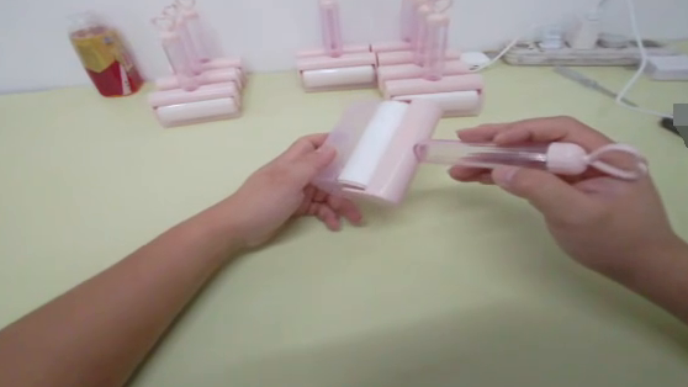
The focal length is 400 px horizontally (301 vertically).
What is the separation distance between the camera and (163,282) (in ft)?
0.97

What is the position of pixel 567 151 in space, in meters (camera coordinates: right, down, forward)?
(0.126, -0.033, 0.244)

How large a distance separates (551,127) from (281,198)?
0.633 ft

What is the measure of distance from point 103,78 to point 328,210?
0.49m

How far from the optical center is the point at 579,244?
24.8cm

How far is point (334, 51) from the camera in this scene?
0.55m

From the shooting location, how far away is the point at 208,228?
0.31m

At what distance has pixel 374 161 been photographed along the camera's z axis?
32.2 cm

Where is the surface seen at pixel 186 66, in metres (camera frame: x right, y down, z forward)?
(-0.206, -0.214, 0.474)

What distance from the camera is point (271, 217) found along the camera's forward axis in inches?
12.70

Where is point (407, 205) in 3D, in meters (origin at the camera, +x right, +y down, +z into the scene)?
(0.058, 0.012, 0.406)

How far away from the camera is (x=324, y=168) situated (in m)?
0.33

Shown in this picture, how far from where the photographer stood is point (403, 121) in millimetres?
328

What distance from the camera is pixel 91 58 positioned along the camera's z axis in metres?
0.54
